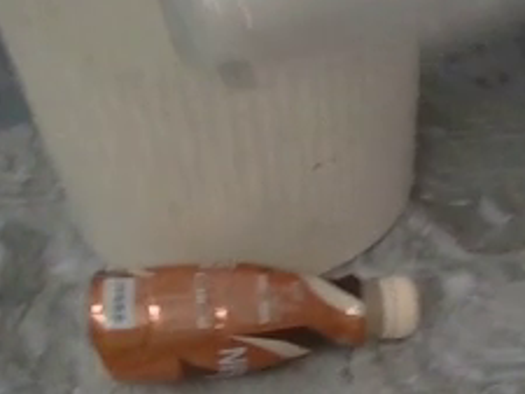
Does the brown bottle measure wider than 29 mm across? (yes/no) Yes.
Guess the length of the brown bottle. Use millimeters. Reply in plain English. Roughly 162 mm.
So how far away from us is the brown bottle in this picture in millimeters? Reply in plain English. Approximately 433 mm.
